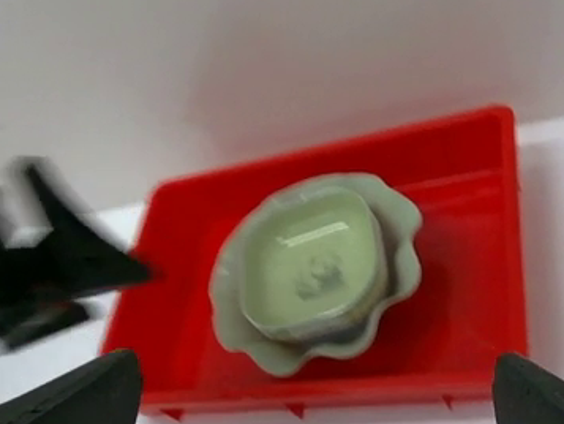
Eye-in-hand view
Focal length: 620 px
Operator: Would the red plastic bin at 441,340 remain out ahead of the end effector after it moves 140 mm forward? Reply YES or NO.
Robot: YES
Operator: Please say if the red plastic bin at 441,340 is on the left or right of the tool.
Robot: right
